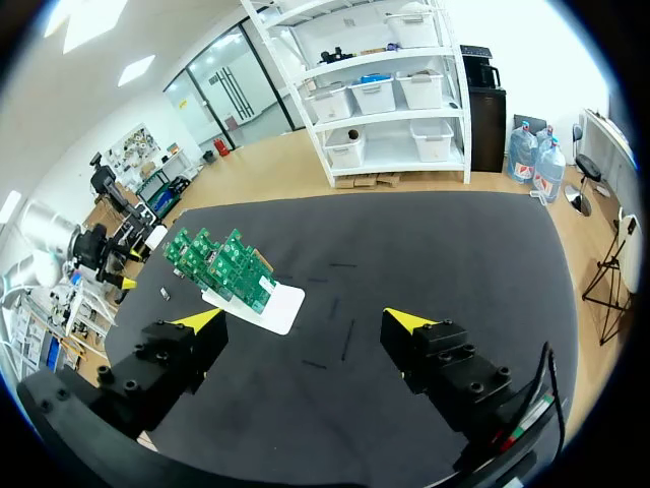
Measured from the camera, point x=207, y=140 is four hundred thirty-seven centimetres away.
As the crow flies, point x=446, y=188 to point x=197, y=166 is four hundred ninety-five centimetres.
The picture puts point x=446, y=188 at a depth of one hundred thirty-one centimetres.
